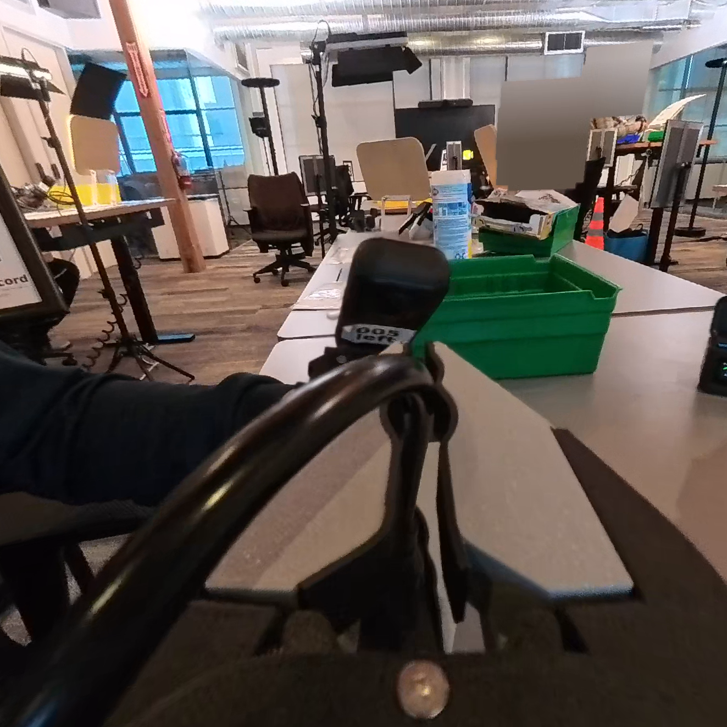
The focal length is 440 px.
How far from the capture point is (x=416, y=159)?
1.760 m

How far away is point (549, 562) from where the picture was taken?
0.063 m

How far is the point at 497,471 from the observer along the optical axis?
0.081m

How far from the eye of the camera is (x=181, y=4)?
5070 millimetres

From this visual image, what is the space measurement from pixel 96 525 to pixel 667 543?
50.7 cm

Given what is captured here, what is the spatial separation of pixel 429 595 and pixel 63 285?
224.2 centimetres

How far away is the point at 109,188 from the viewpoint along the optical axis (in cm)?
237.2

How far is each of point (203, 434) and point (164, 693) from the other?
1.075 feet

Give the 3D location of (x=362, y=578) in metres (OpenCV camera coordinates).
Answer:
(0.001, 0.034, 0.069)

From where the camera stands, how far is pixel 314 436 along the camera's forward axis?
0.065 meters

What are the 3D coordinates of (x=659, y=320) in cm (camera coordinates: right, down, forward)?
(45.3, -6.6, 62.1)

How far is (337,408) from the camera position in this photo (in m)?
0.068

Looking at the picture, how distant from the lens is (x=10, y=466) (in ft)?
1.236

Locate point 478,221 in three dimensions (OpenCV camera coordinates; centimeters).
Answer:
(28.7, -34.0, 105.3)

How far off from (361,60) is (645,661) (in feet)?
5.942

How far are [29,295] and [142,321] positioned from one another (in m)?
2.539

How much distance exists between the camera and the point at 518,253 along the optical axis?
109.6 centimetres
